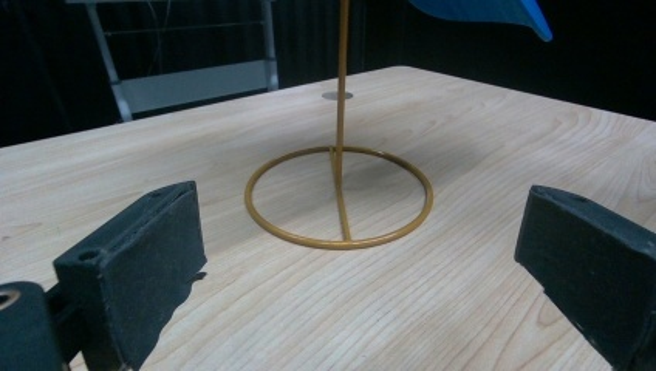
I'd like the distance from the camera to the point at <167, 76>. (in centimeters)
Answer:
158.0cm
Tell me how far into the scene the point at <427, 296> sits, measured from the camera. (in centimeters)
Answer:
19.7cm
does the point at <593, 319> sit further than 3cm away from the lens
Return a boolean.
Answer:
true
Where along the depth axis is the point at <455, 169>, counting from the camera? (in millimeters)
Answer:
328mm
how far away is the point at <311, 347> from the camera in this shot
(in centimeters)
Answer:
17.0cm
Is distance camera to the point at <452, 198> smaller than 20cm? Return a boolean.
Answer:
false
